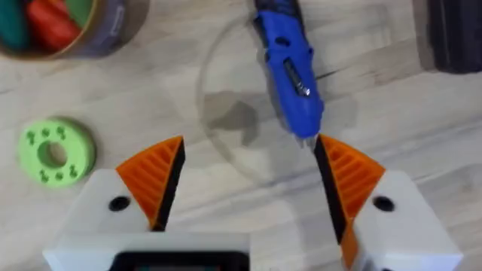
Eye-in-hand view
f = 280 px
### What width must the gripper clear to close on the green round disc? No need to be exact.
Somewhere near 0.09 meters.

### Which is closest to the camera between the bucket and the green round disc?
The bucket is the nearer one.

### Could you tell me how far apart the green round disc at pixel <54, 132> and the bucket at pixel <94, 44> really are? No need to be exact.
0.14 meters or so.

